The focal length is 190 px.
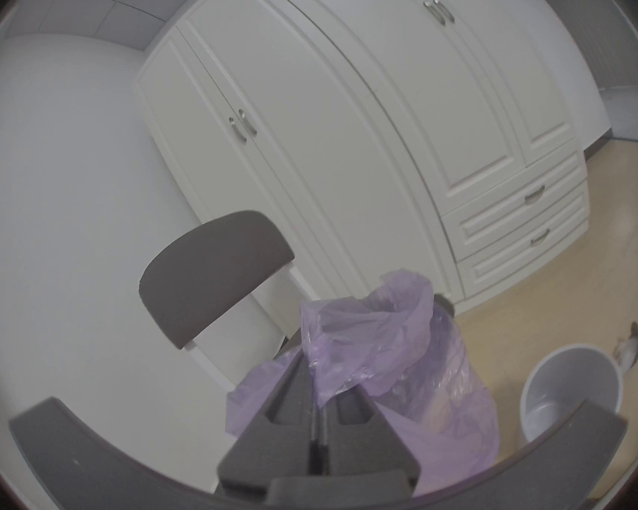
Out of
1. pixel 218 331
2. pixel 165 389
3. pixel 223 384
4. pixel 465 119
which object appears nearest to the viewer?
pixel 223 384

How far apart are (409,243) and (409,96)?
0.470 m

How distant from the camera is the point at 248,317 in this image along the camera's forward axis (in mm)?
1005

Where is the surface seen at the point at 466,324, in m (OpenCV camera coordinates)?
(0.592, 0.281, 0.643)

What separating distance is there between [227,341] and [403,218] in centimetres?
92.0

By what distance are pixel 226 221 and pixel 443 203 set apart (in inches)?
25.51

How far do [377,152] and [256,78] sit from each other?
477mm

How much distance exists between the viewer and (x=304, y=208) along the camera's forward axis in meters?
0.641

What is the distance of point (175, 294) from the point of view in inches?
13.88

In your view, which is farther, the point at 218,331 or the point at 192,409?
the point at 218,331

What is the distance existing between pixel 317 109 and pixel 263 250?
0.456 metres

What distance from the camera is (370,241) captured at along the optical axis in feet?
2.111

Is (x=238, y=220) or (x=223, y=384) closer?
(x=223, y=384)

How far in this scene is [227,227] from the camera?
462mm

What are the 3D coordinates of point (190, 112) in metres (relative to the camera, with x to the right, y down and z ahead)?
(-0.505, -0.556, 0.558)

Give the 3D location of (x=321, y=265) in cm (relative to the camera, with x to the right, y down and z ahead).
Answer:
(0.9, 3.9, 71.4)

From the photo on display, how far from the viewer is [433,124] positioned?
460 mm

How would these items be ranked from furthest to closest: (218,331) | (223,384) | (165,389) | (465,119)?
(218,331)
(165,389)
(465,119)
(223,384)

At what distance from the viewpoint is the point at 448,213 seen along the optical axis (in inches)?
21.87

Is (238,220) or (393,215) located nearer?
(238,220)

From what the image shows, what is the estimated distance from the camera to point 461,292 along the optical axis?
0.653 m

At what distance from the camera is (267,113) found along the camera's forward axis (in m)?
0.531

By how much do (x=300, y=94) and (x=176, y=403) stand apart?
3.743ft
